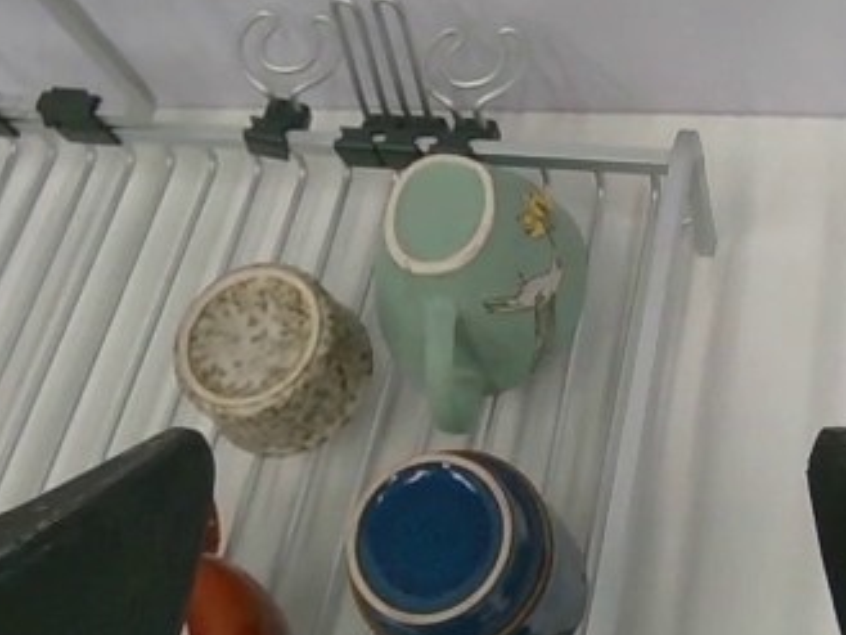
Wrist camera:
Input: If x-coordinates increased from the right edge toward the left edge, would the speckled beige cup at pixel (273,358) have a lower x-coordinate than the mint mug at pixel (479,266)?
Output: no
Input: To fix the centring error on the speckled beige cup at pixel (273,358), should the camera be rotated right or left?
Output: left
